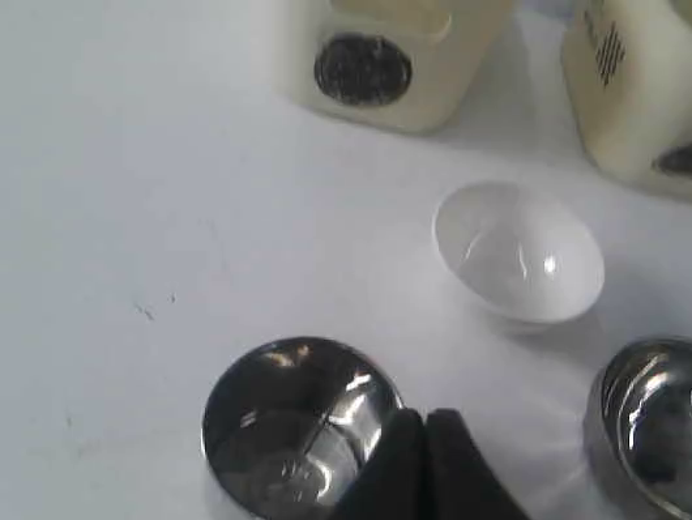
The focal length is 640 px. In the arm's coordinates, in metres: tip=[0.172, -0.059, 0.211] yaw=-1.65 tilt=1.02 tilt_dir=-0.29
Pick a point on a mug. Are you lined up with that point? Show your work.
Mug: pixel (299, 438)
Where the gripper would land if lowered vertically: below the picture
Error right in the picture ≈ 0.004 m
Error up in the picture ≈ 0.082 m
Picture right, in the arm's axes = (cos(yaw), sin(yaw)) = (cos(-1.65), sin(-1.65)) = (-0.079, -0.997)
Picture up, in the arm's axes = (-sin(yaw), cos(yaw)) = (0.997, -0.079)
Move = error right · picture right + error up · picture up = 0.004 · (-0.079, -0.997) + 0.082 · (0.997, -0.079) = (0.081, -0.010) m
Goal = tip + move = (0.172, -0.059) + (0.081, -0.010) = (0.253, -0.069) m
Distance to move = √(0.081² + (-0.010)²) = 0.082 m
Lined up (within 0.02 m)? 0.082 ≥ 0.02, so no
